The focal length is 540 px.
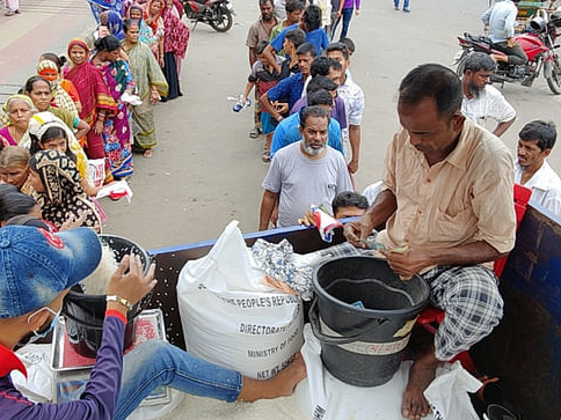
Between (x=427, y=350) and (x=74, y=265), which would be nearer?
(x=74, y=265)

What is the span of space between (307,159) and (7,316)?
94.0 inches

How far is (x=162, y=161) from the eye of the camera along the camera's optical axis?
6316mm

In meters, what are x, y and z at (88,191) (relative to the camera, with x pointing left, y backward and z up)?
(1.30, -3.63, 0.13)

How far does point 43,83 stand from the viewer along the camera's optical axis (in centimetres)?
430

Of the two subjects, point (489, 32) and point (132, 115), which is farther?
point (489, 32)

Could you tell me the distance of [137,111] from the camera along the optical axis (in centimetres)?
618

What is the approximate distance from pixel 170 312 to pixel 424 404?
1318 mm

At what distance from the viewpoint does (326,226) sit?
109 inches

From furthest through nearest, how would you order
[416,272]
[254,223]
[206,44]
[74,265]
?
[206,44] > [254,223] > [416,272] > [74,265]

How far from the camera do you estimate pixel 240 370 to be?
2495mm

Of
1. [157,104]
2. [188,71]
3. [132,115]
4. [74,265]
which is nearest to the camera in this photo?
[74,265]

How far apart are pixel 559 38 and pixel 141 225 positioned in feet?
38.5

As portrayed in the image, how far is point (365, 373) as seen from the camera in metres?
2.37

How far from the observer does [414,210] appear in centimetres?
242

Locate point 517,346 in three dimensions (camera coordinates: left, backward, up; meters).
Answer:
(-1.12, -2.66, -0.65)

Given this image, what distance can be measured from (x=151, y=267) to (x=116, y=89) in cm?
391

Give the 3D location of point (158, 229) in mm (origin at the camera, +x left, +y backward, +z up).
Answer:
(1116, -4910, -178)

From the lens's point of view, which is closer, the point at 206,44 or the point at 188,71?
the point at 188,71

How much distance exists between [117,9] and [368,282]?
8371 mm

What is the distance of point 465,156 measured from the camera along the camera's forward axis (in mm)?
2165

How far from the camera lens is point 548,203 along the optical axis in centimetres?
343

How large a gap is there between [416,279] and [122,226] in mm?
3248
